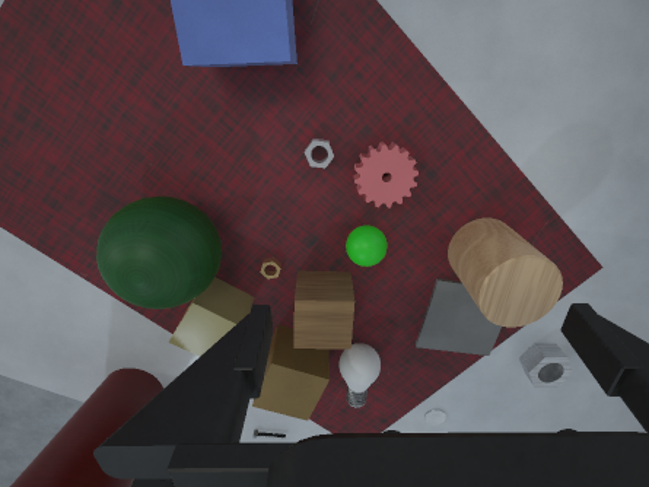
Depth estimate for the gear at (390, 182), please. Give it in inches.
I'd estimate 9.0 in.

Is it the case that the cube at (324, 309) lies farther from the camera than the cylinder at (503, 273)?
yes

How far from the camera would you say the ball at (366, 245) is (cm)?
Approximately 23.2 cm.

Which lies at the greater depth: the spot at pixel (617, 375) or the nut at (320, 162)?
The farther one is the nut at (320, 162).

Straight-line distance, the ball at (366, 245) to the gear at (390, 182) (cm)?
That's roughly 4.2 cm.

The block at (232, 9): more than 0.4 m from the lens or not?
no

